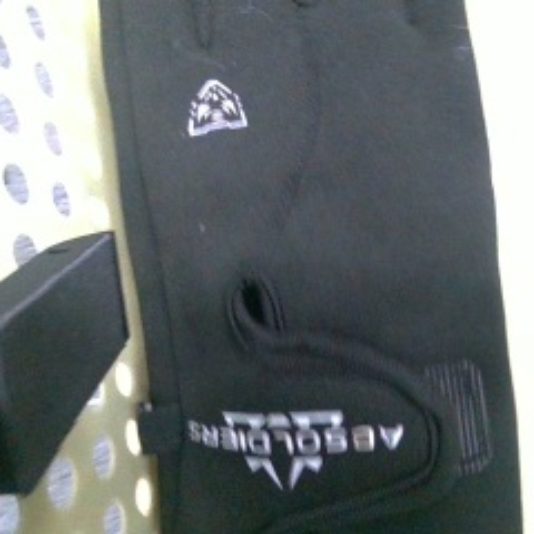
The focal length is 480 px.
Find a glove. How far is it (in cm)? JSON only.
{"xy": [325, 421], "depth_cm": 10.4}
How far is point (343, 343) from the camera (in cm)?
10.8
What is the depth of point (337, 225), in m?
0.111
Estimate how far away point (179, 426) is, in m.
0.114
